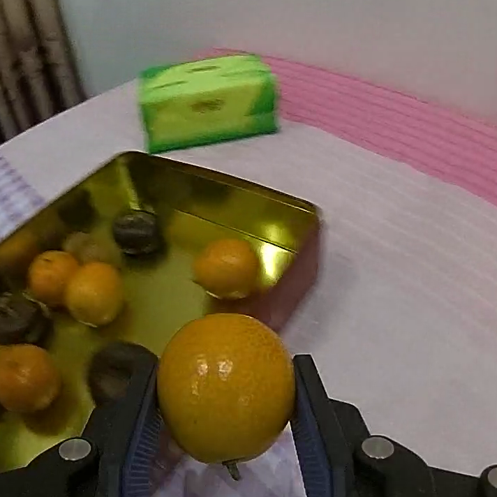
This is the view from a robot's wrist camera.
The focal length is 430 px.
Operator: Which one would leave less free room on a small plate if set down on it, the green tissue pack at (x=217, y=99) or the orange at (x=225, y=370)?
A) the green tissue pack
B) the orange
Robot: A)
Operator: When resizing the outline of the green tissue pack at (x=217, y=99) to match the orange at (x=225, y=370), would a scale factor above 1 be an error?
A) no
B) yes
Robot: B)
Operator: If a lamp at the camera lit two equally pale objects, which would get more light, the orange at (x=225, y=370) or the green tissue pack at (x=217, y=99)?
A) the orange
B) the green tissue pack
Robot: A)
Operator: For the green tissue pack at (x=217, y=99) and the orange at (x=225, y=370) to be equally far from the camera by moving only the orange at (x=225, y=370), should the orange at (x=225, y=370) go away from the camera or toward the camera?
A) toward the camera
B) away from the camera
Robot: B)
